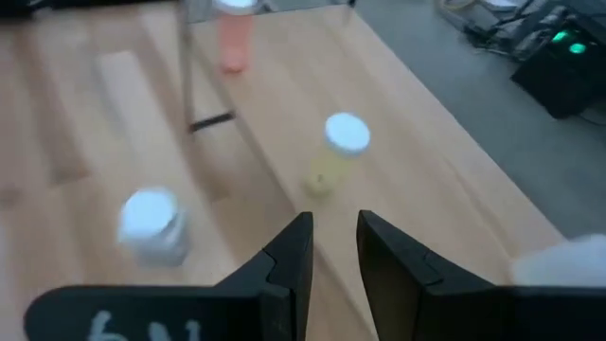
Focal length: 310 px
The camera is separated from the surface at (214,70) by 9.9 in.
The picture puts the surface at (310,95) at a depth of 10.4 in.
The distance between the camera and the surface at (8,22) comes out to 16.2 in.
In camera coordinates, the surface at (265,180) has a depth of 15.0 in.
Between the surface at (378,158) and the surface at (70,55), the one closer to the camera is the surface at (378,158).
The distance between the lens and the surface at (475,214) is 9.3 in.
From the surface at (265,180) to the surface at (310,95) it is 5.8 in.
